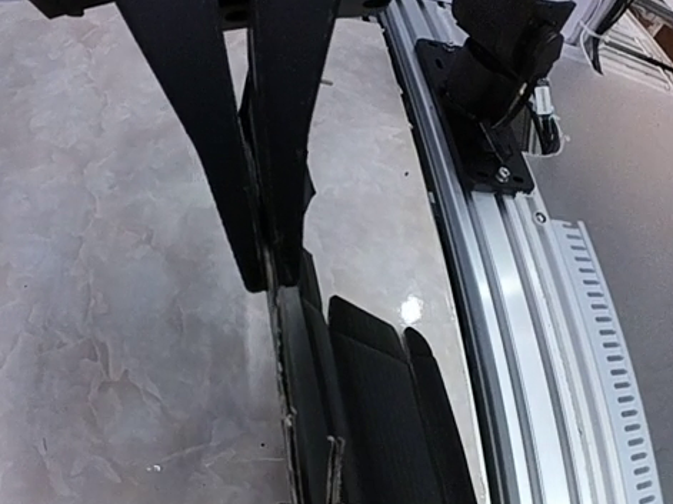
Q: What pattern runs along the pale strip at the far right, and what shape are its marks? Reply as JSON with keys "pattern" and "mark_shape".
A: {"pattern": "a row of evenly spaced slots", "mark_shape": "short dashes"}
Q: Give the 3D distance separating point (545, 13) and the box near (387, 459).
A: 309 millimetres.
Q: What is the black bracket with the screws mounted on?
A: It is mounted on the silver metal rail.
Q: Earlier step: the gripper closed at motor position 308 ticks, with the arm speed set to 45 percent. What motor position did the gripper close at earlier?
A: 308 ticks
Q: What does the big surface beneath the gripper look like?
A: It is a glossy, pale grey surface with a marble-like look.
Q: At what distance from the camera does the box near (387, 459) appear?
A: 223 millimetres.
